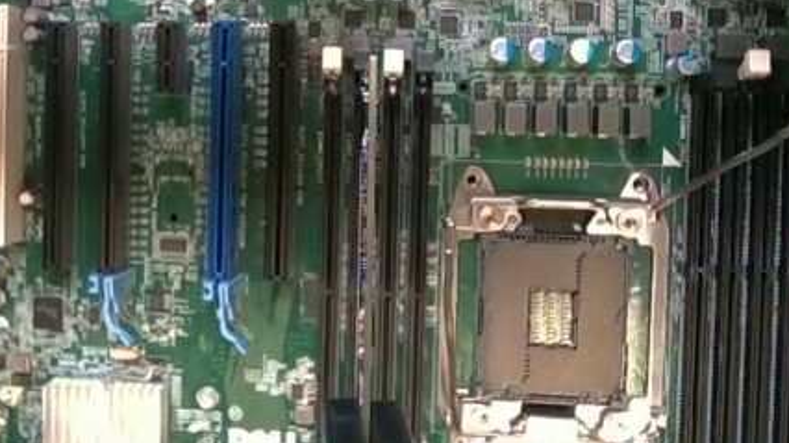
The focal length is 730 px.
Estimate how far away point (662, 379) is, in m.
0.251
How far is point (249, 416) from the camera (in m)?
0.266
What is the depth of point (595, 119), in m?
0.249
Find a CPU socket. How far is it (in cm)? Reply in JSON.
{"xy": [552, 317], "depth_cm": 25.4}
